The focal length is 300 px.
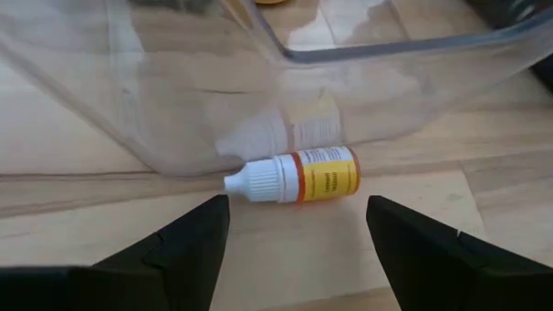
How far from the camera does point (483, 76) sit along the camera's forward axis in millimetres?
161

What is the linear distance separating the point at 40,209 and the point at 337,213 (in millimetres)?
109

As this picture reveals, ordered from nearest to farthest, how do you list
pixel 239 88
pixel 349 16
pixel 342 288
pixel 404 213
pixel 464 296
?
pixel 464 296 → pixel 404 213 → pixel 342 288 → pixel 239 88 → pixel 349 16

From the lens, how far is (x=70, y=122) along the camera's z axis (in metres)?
0.11

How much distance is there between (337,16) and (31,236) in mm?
166

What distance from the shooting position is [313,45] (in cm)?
14.9

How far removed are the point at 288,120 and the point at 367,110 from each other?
3.9 centimetres

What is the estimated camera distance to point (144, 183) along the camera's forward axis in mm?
110

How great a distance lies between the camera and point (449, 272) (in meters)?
0.07

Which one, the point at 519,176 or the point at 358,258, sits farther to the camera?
the point at 519,176

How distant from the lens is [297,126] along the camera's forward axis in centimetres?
12.8

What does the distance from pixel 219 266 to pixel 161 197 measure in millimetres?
36

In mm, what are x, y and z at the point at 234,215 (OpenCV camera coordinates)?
(-16, 23, 112)

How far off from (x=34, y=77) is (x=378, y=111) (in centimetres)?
14.8

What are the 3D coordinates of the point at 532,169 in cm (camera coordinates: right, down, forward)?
(12.4, 0.7, 14.3)

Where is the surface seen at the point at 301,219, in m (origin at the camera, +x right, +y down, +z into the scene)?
(0.010, 0.025, 0.115)

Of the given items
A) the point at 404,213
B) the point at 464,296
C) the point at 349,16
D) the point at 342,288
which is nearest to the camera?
the point at 464,296

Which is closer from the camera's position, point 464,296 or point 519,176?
point 464,296

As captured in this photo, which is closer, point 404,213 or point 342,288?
point 404,213

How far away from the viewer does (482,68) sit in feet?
0.53

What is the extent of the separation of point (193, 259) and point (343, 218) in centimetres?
6.6

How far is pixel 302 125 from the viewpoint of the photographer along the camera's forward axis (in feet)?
0.42

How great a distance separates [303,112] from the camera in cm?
13.0
